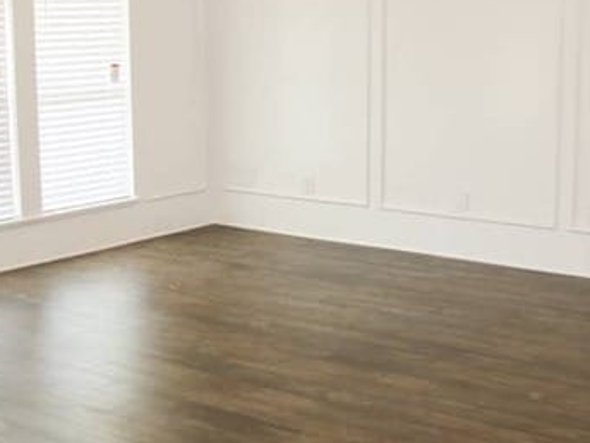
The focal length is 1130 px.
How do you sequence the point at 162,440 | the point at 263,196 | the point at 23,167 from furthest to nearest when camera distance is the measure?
the point at 263,196 → the point at 23,167 → the point at 162,440

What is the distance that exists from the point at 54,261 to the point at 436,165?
2.51m

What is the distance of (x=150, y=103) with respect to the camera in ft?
25.6

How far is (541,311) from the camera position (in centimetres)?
605

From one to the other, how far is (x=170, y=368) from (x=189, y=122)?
3390 mm

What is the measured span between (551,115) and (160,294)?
2526 mm

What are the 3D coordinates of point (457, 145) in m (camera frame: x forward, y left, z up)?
(7.20, -1.01, 0.48)

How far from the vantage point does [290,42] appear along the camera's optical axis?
782cm

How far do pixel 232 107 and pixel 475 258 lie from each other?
2144 millimetres

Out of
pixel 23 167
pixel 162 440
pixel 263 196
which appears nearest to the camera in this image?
pixel 162 440

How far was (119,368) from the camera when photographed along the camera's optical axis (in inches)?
198

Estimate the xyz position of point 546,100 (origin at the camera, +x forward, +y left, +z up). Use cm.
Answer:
(682, -147, 71)

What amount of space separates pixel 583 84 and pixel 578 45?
0.75 feet

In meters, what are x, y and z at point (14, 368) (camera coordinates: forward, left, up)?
(5.01, 1.26, -0.66)

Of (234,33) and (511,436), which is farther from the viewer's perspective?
(234,33)

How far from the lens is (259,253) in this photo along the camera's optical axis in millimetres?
7435

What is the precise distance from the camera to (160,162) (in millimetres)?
7921

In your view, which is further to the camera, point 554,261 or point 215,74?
point 215,74

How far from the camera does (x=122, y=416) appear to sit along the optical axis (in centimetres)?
443

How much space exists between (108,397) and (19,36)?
9.66ft

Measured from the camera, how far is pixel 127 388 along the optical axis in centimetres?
475

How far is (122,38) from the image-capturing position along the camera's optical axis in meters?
7.53

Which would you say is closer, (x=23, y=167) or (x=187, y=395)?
(x=187, y=395)
